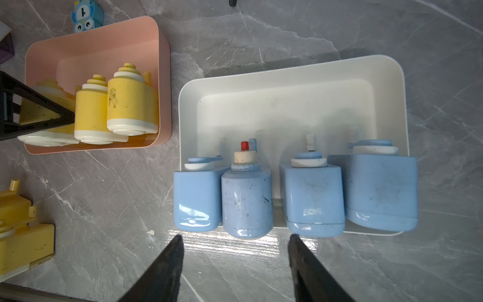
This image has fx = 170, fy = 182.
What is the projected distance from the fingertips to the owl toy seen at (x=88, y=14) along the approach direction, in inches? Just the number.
12.3

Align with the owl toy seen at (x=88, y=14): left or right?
left

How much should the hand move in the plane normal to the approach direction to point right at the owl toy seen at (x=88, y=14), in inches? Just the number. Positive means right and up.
(-10.8, 6.0)

